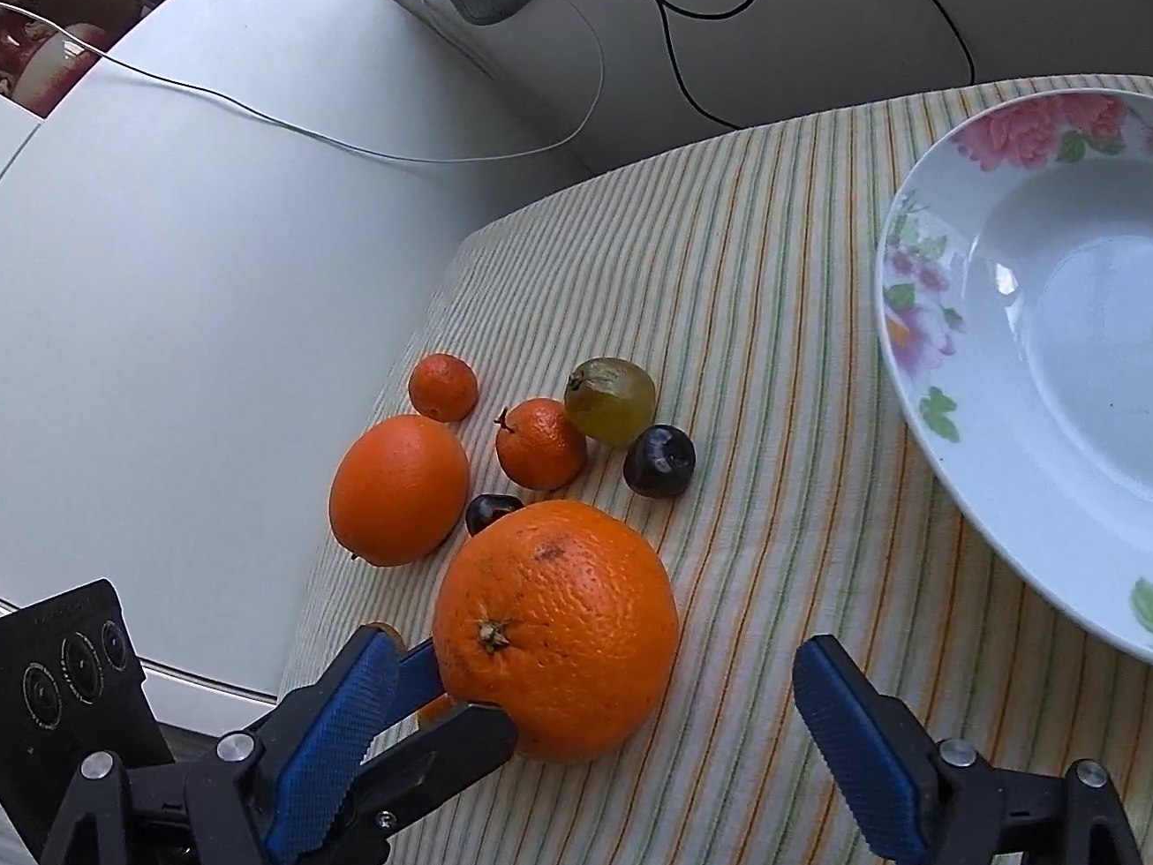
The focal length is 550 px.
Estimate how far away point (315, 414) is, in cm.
38.5
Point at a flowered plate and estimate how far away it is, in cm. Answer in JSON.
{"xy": [1033, 300], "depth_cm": 11.8}
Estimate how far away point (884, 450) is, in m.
0.147
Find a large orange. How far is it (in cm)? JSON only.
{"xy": [557, 615], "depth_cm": 13.9}
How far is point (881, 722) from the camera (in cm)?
7.4
